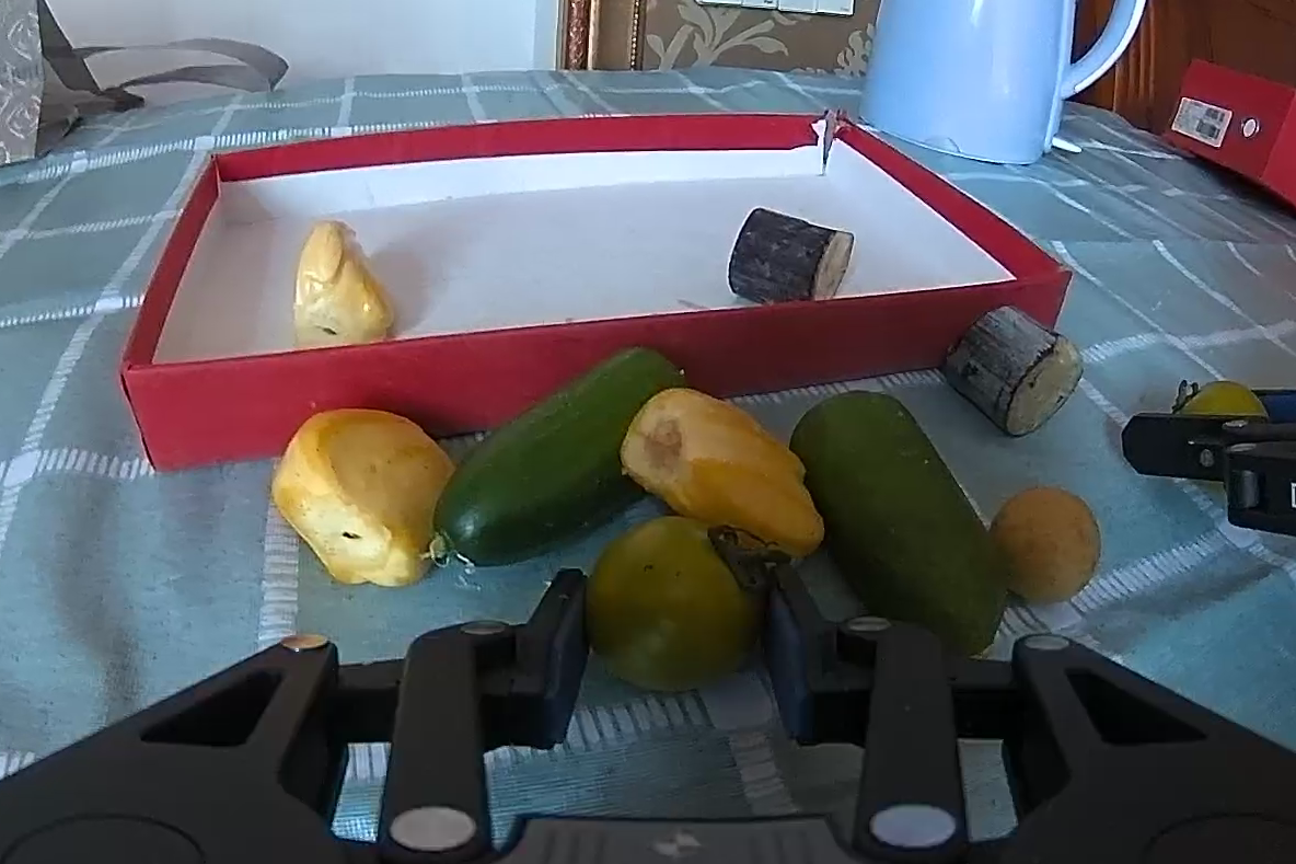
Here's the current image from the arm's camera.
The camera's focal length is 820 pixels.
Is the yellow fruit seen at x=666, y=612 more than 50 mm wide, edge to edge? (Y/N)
N
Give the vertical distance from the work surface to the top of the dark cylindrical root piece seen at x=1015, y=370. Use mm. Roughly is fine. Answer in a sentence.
It reaches 32 mm.
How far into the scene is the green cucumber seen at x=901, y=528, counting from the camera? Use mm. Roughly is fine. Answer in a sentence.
It's roughly 173 mm from the lens.
